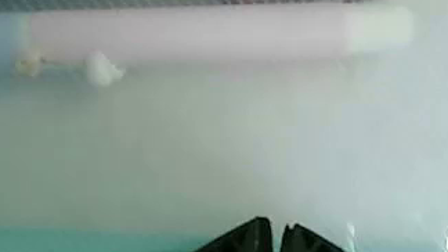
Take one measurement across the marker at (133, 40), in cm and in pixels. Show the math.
Physical size ≈ 1.4 cm
Opposite edges: (132, 10), (134, 69)
Size in pixels = sqrt((134 - 132)^2 + (69 - 10)^2) = 59 px
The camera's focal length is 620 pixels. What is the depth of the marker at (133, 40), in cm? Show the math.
Depth = focal length * physical size / size in pixels = 620 * 1.4 / 59 = 14.7 cm
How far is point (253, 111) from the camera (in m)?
0.159
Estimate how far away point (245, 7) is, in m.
0.156
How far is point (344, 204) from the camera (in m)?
0.163
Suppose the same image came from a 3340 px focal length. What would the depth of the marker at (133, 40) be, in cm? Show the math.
Depth = focal length * physical size / size in pixels = 3340 * 1.4 / 59 = 79.3 cm
